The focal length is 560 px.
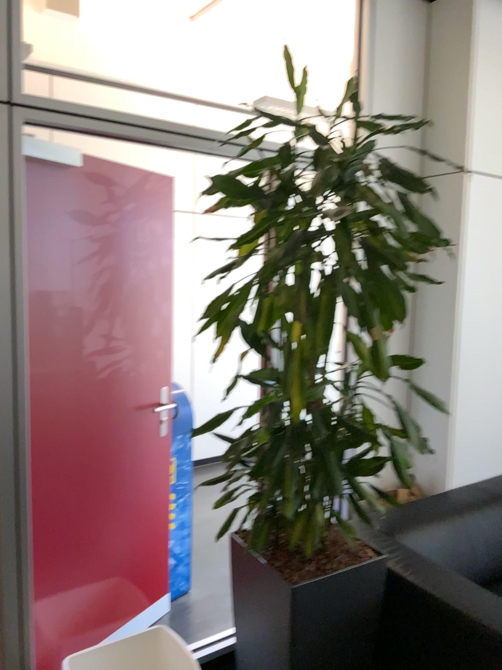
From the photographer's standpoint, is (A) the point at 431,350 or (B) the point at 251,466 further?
(A) the point at 431,350

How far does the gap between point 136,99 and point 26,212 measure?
2.56m

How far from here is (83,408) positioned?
223cm

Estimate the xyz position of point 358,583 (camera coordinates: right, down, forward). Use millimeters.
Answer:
(351, 830, 1815)

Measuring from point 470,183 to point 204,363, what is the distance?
8.74ft

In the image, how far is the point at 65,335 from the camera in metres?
2.12

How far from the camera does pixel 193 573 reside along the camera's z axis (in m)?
3.15

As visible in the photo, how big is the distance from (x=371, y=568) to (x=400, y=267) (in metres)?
1.01

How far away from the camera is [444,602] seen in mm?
1762

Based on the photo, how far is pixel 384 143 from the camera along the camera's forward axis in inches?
102

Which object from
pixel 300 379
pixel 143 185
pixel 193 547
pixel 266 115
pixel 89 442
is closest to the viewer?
pixel 300 379

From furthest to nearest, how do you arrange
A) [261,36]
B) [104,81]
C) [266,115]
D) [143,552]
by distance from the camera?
1. [261,36]
2. [104,81]
3. [143,552]
4. [266,115]

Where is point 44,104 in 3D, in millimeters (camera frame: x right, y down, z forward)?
(-666, -721, 1811)

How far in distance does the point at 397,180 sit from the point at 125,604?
2.14m

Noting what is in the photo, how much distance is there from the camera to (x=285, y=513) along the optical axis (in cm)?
168

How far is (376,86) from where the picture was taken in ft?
8.48

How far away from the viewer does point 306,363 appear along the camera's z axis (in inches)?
60.6

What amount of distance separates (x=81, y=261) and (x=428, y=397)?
5.69ft

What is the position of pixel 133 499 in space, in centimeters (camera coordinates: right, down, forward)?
(-53, 78, 252)

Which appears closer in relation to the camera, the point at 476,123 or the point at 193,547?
the point at 476,123

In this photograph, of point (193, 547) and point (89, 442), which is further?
point (193, 547)

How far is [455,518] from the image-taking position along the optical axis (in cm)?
242

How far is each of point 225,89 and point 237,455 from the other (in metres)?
3.65
